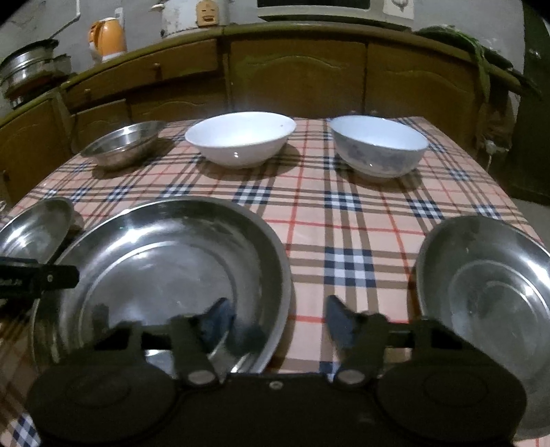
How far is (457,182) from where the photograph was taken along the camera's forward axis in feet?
0.967

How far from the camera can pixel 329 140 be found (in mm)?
395

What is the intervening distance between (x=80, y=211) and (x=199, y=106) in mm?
534

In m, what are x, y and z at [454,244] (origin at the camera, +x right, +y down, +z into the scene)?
(0.154, 0.002, 0.184)

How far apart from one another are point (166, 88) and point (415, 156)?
736mm

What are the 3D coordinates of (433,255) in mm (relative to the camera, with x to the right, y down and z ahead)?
(121, 10, 170)

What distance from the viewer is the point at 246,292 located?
0.171m

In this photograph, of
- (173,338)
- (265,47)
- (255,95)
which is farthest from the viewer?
(255,95)

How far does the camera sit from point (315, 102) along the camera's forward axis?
60.8cm

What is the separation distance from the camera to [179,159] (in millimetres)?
366

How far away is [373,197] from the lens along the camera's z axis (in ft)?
0.895

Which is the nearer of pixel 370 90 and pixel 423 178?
pixel 423 178

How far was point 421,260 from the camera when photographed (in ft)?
0.525

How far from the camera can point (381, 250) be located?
0.205 m

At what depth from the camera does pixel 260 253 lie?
0.181 metres

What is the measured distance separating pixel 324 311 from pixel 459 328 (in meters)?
0.103

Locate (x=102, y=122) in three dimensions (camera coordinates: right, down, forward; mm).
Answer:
(-647, -444, 718)

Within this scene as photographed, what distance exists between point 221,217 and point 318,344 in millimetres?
129

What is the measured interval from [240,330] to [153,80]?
0.788 m

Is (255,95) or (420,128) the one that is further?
(255,95)

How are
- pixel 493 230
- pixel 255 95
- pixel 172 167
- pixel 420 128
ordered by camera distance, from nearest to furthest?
pixel 493 230, pixel 172 167, pixel 420 128, pixel 255 95

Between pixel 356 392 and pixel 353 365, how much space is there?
1.0 centimetres

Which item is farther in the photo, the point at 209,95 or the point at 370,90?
the point at 209,95
